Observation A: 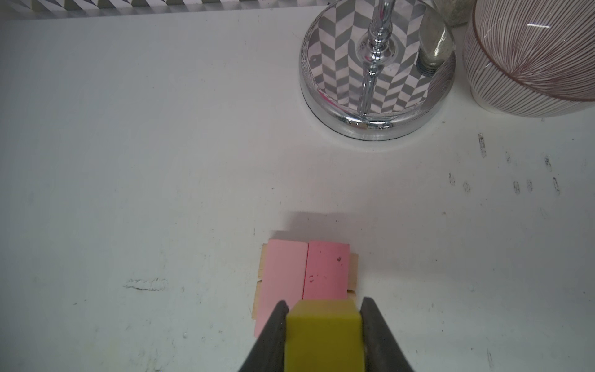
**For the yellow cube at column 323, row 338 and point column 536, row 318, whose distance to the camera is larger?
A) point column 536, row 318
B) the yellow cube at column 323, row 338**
A

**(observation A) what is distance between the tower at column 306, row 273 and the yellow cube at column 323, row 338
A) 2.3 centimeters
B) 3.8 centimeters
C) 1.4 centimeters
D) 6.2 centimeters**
D

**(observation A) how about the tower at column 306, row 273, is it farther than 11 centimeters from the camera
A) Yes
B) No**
A

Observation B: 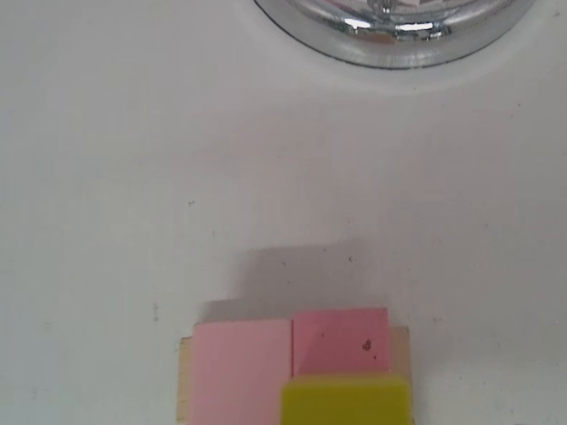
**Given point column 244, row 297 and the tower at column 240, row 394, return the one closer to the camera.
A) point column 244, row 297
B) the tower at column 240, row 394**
B

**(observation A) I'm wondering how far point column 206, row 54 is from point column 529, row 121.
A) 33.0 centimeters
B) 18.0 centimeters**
A

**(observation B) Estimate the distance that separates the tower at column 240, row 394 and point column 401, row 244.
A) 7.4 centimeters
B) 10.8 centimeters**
A

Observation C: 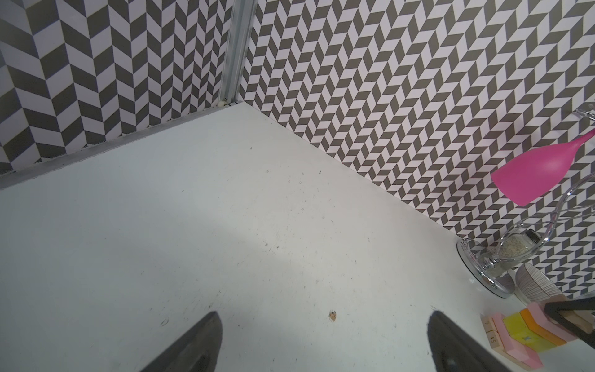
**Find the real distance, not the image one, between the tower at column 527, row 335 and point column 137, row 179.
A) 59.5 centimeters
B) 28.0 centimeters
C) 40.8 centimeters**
A

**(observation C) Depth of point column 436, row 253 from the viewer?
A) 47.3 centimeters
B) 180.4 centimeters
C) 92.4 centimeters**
A

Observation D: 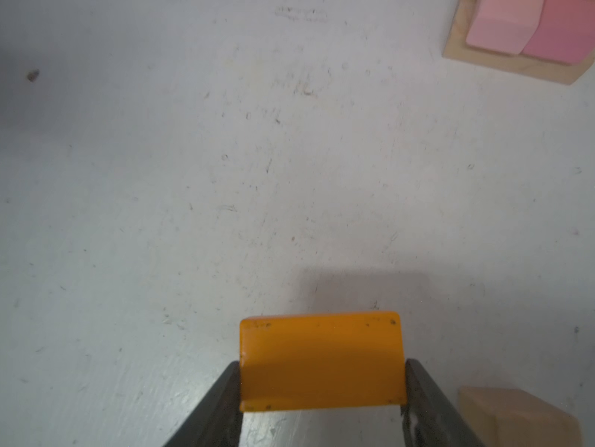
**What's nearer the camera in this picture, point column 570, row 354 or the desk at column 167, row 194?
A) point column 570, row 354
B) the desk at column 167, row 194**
A

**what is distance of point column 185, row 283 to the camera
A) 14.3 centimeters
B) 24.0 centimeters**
A

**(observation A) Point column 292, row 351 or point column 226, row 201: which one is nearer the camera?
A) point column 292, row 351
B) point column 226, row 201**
A

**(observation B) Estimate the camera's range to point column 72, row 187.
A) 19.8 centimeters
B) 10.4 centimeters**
A

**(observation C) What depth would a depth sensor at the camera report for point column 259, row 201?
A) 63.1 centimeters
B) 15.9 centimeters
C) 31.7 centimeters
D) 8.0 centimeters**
C

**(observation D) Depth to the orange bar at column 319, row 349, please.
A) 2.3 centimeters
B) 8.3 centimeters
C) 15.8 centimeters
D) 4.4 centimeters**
B

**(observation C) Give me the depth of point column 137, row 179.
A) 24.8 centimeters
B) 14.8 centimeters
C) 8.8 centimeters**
A

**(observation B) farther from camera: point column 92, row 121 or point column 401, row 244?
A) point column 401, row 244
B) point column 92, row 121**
B

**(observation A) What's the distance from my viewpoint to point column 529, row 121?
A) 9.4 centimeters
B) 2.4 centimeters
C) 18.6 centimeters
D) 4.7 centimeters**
C

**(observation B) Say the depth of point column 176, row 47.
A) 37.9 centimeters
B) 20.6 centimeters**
B

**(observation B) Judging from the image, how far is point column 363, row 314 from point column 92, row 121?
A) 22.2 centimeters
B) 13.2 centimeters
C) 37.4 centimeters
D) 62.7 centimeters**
B

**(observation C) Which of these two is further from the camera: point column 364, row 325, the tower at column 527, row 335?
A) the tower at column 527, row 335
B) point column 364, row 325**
A

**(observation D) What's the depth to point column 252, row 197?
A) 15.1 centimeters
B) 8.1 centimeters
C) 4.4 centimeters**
A

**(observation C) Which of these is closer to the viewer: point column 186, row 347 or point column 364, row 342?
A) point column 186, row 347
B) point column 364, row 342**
A

